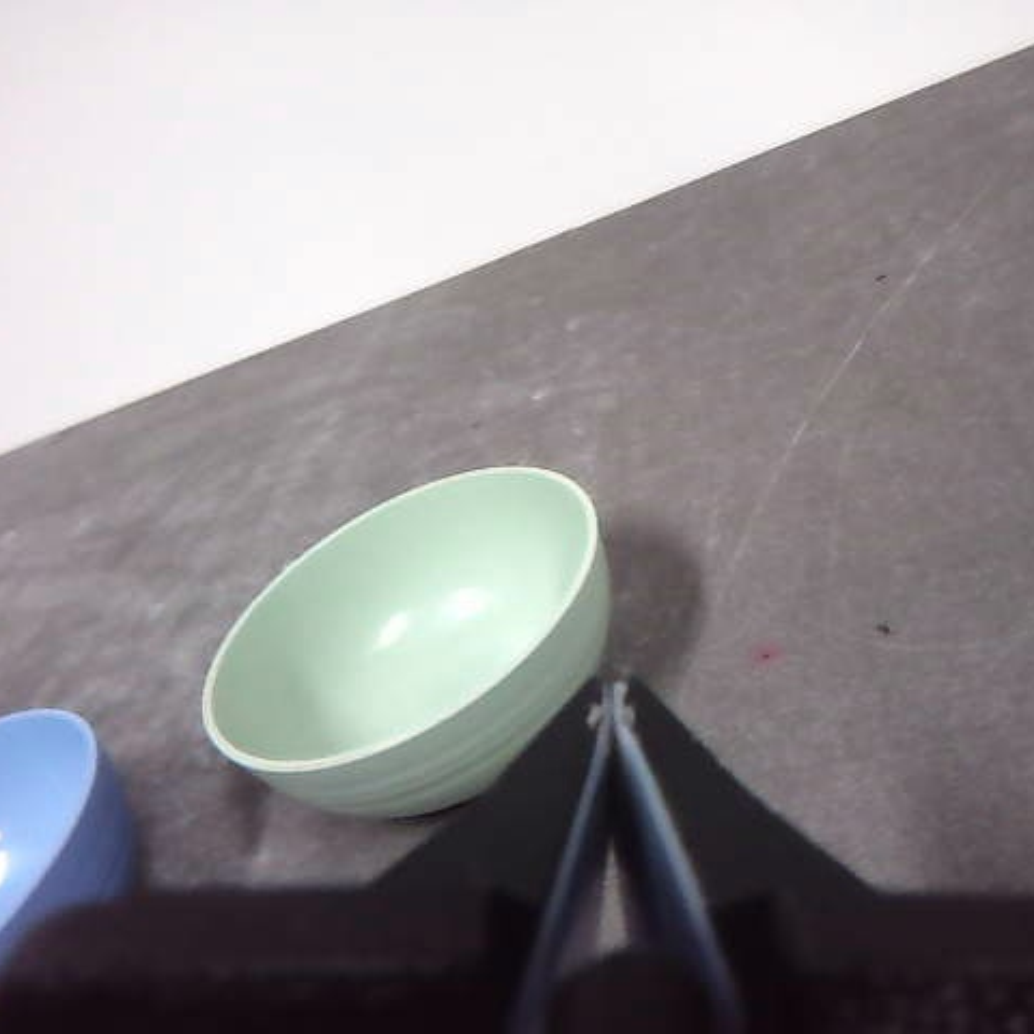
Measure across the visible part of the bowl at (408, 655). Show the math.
True size: about 12.9 cm
Opposite edges: (275, 787), (577, 485)
Size in the image = sqrt((577 - 275)^2 + (787 - 485)^2) = 427 px
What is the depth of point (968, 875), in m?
0.226
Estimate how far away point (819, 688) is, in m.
0.288
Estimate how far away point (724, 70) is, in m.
0.691
